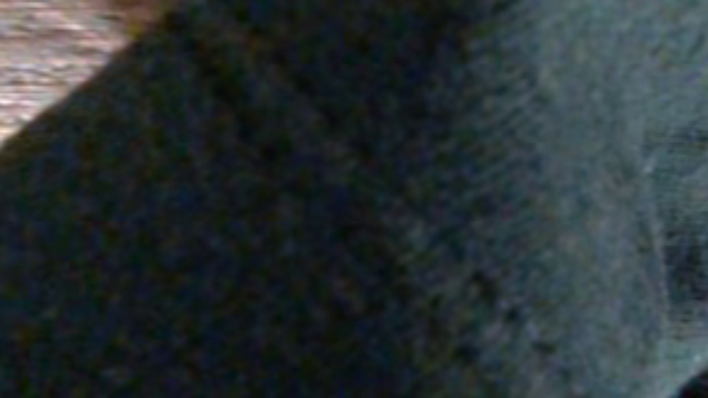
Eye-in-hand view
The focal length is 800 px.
[INFO] pixel (45, 67) distance to camera: 70 mm
[INFO] pixel (559, 30) z distance from camera: 59 mm
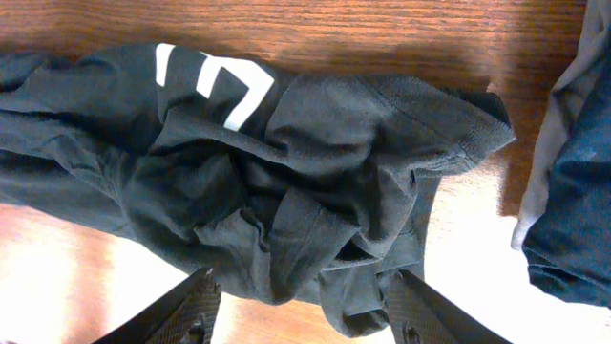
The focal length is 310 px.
[INFO] pixel (187, 144) distance to camera: 212 mm
[INFO] pixel (169, 31) z distance from camera: 218 mm
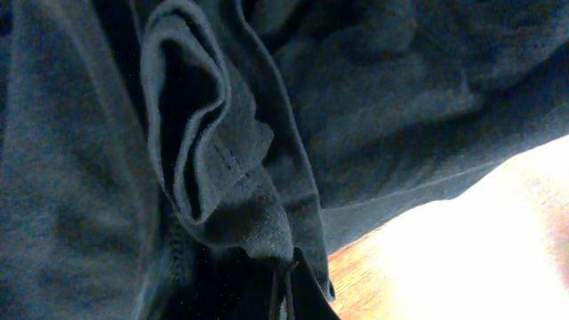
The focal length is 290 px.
[INFO] pixel (323, 51) distance to camera: 90 mm
[INFO] pixel (347, 300) z distance from camera: 193 mm
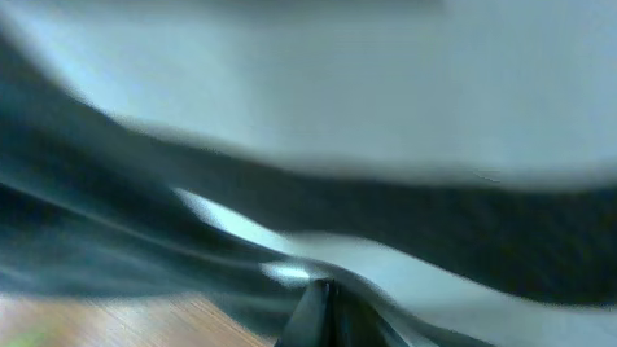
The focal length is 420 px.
[INFO] pixel (99, 325) distance to camera: 212 mm
[INFO] pixel (262, 346) z distance from camera: 169 mm
